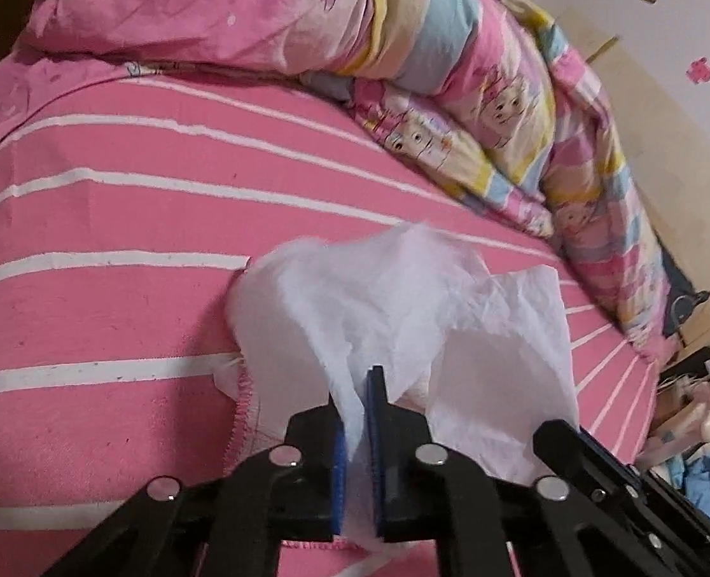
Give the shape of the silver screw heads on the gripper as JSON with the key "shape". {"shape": "round"}
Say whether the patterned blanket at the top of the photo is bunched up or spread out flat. The patterned blanket is bunched up.
Is the pink striped bed at pixel x=105, y=224 farther from the camera than the crumpled white tissue at pixel x=411, y=300? Yes.
Tell me the distance between the camera and pixel x=259, y=501. A rough figure will do. 0.07 m.
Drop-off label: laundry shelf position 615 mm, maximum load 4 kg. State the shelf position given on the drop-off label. The shelf position on the label is 615 mm.
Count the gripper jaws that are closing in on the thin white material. There are two gripper jaws.
